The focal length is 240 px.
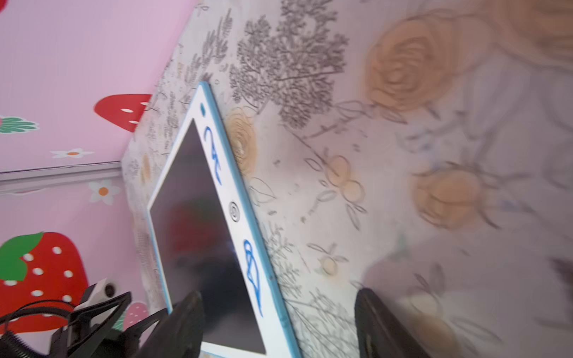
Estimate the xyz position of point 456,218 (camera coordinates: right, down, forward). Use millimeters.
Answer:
(48, 10, 70)

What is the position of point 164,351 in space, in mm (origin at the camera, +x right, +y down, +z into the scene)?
(-34, 45, 66)

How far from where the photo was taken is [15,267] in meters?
0.458

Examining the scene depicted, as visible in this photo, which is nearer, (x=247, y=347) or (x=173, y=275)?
(x=247, y=347)

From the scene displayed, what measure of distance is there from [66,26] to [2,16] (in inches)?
1.47

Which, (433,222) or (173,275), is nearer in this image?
(433,222)

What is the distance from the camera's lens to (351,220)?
0.314 ft

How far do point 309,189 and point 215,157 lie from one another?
8.3 centimetres

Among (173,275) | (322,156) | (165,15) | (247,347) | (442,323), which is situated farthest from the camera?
(173,275)

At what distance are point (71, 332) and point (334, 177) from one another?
0.366 m

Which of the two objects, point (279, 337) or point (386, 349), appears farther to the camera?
point (279, 337)

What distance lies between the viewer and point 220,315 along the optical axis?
19.7 centimetres

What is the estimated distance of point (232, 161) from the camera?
0.497 feet

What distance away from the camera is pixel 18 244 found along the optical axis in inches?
18.30

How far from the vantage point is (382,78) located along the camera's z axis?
0.261 feet

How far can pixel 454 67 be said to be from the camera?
0.216ft

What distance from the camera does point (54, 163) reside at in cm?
46.9

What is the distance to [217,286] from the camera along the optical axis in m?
0.193

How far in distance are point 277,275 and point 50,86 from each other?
327 millimetres

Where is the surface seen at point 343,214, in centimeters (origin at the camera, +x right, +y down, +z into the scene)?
(2.3, 1.3, 9.8)

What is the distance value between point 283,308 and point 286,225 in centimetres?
4.6

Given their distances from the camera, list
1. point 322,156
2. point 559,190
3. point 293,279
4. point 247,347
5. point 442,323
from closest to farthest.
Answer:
point 559,190
point 442,323
point 322,156
point 293,279
point 247,347

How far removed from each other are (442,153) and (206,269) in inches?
7.64
